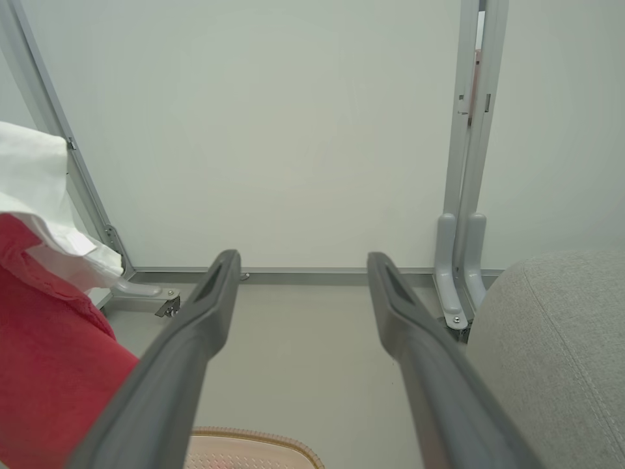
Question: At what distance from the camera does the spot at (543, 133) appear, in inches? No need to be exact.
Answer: ~26 inches

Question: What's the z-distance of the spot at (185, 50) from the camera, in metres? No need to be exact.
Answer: ~0.68 metres

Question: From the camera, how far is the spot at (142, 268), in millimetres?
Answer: ~1009 millimetres

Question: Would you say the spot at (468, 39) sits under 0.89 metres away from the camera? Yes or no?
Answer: yes

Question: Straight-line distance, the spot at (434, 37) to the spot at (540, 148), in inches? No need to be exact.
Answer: ~13 inches

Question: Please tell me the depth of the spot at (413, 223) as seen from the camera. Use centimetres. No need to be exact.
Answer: ~81 centimetres

